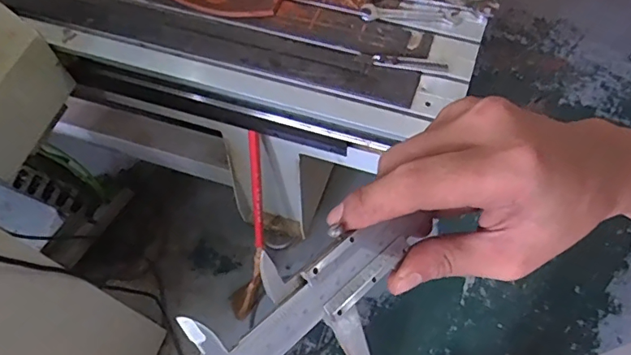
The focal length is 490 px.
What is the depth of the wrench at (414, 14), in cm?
96.2
